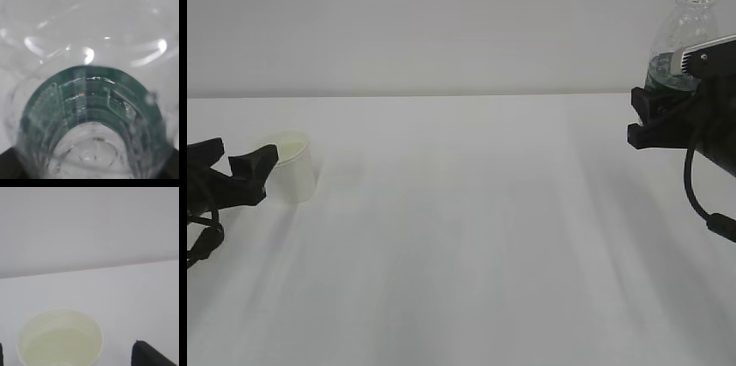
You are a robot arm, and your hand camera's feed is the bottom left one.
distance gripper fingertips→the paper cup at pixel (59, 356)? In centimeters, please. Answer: 12.0 centimeters
